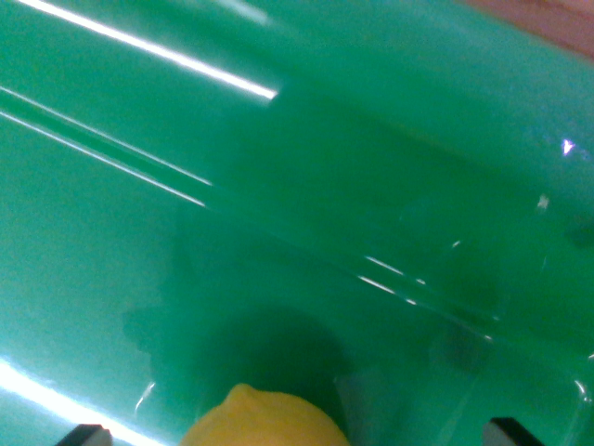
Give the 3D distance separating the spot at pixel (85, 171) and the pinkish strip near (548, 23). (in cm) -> 15.1 cm
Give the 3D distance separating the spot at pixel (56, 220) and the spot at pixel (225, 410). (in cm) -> 7.8 cm
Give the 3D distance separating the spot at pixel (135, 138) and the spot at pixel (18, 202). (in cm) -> 4.0 cm
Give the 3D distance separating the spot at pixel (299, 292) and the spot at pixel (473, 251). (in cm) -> 5.7 cm
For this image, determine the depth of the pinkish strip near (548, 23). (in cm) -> 18.0 cm
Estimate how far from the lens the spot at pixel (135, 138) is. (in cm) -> 17.4 cm
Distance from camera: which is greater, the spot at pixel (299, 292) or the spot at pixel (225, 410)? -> The spot at pixel (299, 292)
